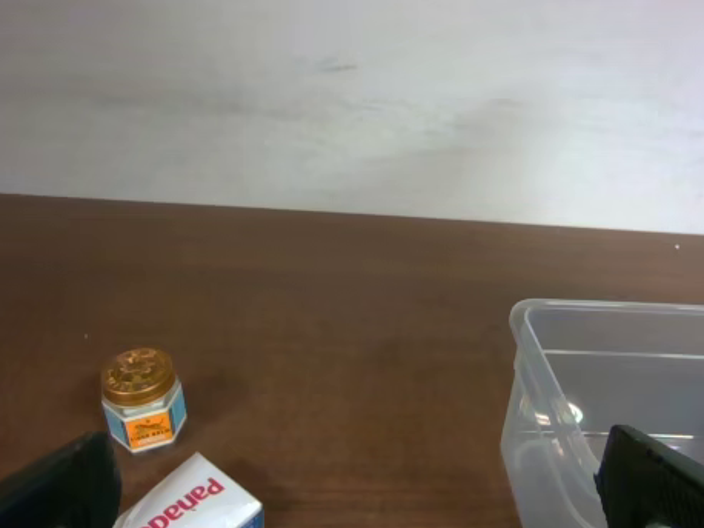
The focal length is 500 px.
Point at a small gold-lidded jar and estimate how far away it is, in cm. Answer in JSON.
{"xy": [145, 414], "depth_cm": 27.5}
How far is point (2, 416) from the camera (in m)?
0.308
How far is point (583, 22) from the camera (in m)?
0.526
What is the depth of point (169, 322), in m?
0.407
